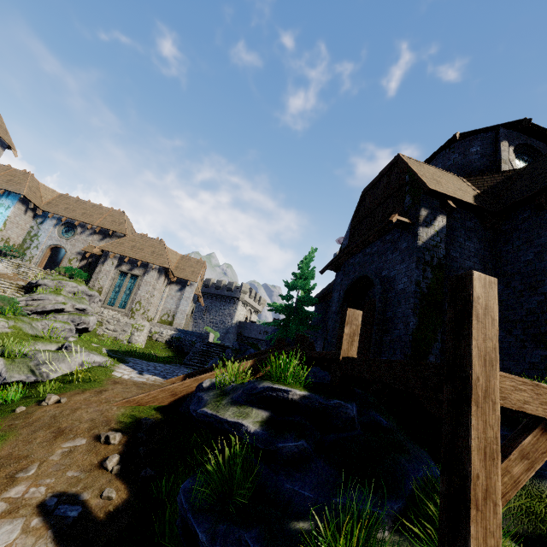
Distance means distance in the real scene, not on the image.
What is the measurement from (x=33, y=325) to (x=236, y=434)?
11943 millimetres

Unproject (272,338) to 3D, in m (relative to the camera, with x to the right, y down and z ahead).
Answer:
(-0.11, 5.33, 22.59)

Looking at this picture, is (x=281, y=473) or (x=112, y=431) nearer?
(x=281, y=473)

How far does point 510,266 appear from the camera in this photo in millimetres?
8648

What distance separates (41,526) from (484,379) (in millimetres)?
6406

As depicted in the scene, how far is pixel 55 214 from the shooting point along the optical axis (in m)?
29.3

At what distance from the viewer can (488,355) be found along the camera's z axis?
283cm

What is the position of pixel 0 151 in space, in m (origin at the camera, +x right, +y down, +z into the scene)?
(-29.53, -13.17, 29.58)

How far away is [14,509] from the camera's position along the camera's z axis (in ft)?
14.0

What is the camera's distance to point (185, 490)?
4.08 m

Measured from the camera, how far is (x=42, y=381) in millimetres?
8766

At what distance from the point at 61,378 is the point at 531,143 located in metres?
21.3

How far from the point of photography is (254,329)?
49062 mm

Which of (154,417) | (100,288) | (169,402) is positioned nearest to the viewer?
(154,417)

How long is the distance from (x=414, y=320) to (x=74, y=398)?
9486 millimetres

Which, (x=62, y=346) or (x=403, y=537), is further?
(x=62, y=346)

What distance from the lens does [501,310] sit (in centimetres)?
853

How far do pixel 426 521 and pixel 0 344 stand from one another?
39.8 ft

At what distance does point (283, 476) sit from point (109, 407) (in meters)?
5.30

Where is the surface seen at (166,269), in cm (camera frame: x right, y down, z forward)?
(-1096, -39, 2794)

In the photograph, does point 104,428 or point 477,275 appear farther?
point 104,428

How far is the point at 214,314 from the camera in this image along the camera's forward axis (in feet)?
169

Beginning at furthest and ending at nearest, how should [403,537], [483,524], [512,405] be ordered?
1. [403,537]
2. [512,405]
3. [483,524]
